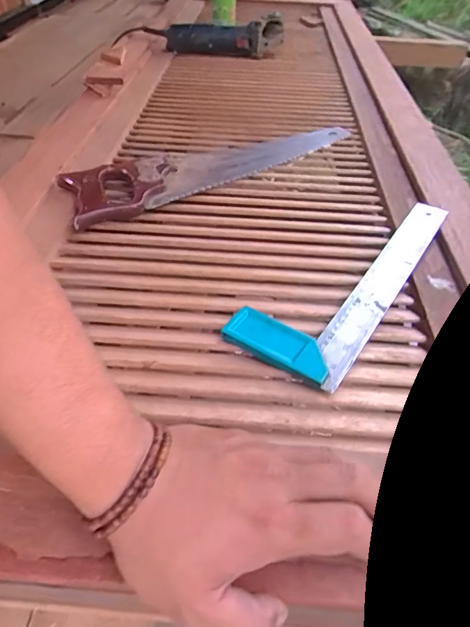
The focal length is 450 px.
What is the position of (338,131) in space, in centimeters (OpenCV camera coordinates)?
(16.9, -30.0, 74.0)

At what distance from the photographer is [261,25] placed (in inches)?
39.38

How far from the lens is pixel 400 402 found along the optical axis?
0.360 metres

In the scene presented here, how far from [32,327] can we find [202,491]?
4.44 inches

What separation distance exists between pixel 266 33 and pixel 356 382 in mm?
953

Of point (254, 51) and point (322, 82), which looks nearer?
point (322, 82)

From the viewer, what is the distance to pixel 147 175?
0.577 meters

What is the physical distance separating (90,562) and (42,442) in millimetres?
85

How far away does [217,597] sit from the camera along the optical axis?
0.205 metres

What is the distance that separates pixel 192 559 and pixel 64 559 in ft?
0.267

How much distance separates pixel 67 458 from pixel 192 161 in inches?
20.70

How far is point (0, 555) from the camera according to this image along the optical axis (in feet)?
0.792

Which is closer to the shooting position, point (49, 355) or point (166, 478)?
point (49, 355)

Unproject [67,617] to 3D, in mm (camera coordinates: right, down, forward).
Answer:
(-247, 448, 664)

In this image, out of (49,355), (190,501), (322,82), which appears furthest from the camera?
(322,82)

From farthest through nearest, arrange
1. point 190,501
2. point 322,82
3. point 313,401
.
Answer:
point 322,82 → point 313,401 → point 190,501

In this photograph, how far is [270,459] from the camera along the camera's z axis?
0.244 meters

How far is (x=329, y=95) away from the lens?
875mm

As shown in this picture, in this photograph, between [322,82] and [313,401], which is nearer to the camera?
[313,401]

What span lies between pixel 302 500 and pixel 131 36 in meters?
1.097

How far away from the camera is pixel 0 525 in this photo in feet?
0.829

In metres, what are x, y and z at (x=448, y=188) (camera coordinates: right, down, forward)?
(0.266, -0.156, 0.563)

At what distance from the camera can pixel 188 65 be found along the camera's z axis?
3.404 feet
